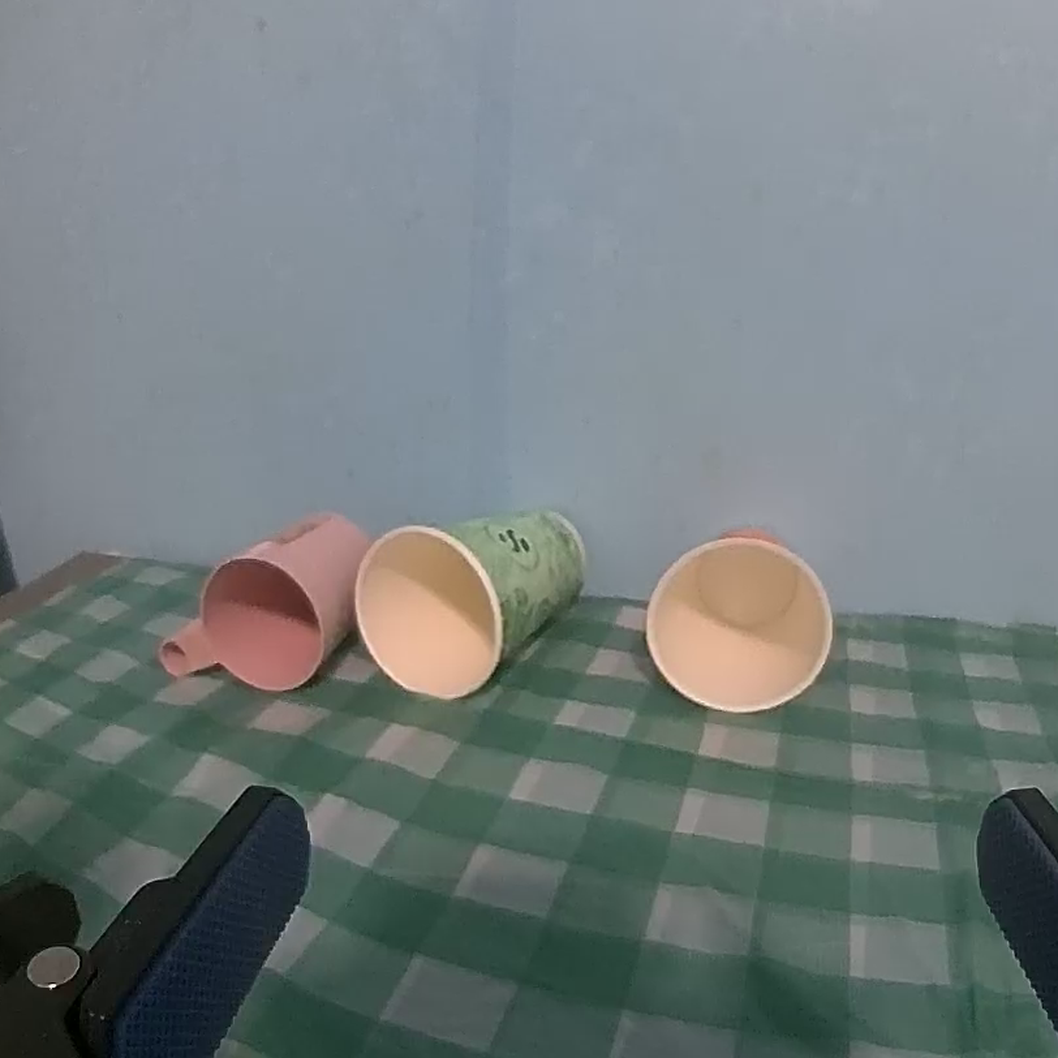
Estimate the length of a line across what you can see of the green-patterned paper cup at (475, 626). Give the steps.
Physical size: about 8.2 cm
Endpoints: (463, 523), (482, 685)
Apparent size = sqrt((482 - 463)^2 + (685 - 523)^2) = 163 px
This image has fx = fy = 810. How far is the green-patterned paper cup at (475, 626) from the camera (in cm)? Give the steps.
Distance = focal length * physical size / apparent size = 810 * 8.2 / 163 = 40.7 cm
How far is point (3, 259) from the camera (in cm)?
47.5
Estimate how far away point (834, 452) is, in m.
0.458
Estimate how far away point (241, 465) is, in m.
0.511
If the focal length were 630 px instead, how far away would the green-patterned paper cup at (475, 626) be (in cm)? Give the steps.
Distance = focal length * physical size / apparent size = 630 * 8.2 / 163 = 31.7 cm
